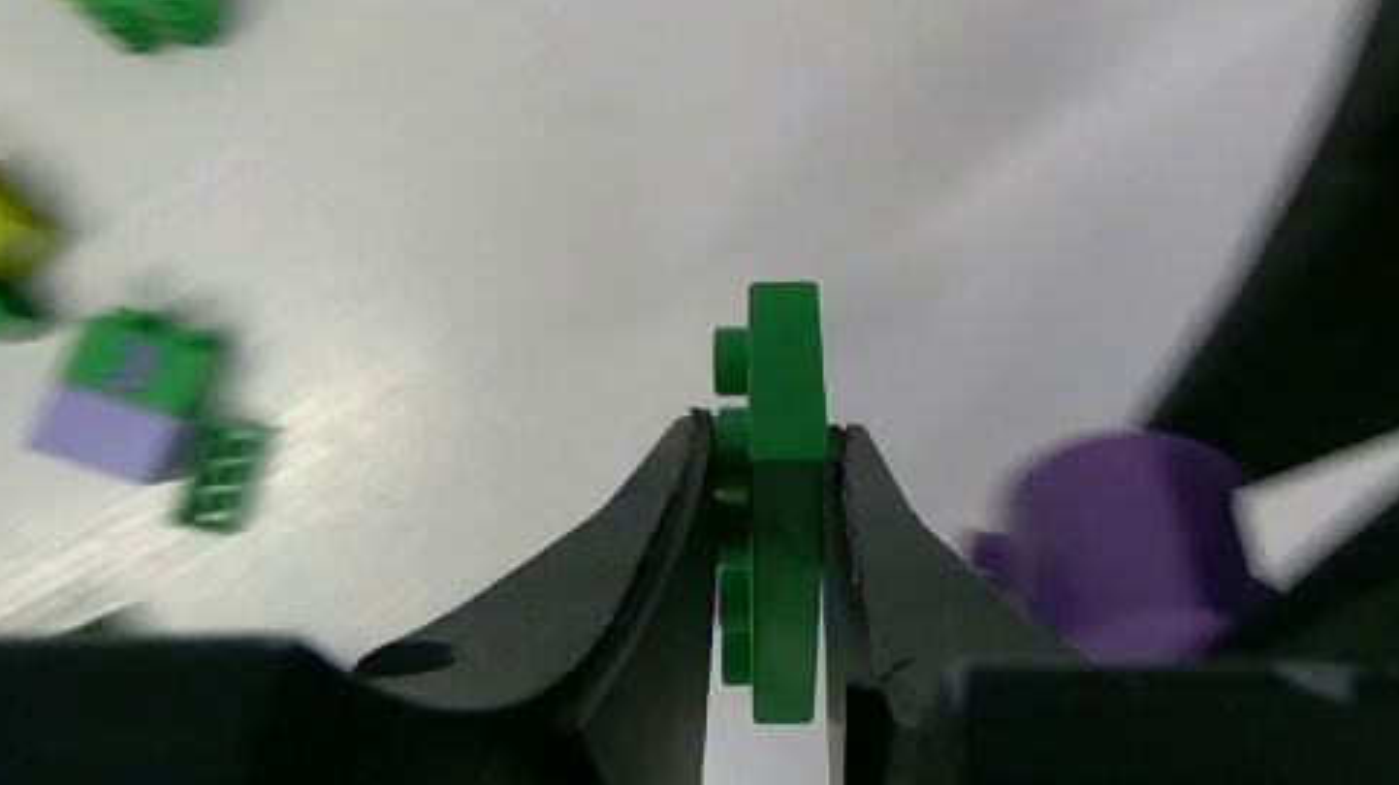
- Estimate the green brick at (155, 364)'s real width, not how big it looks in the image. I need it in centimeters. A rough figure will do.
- 2 cm wide.
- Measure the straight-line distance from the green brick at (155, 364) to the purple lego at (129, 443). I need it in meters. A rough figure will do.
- Around 0.02 m, point to point.
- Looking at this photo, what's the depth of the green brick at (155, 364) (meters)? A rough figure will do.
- Roughly 0.30 m from the viewpoint.
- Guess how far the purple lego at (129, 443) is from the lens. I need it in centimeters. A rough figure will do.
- I'd say 30 cm.
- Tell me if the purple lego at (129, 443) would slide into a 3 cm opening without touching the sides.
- yes
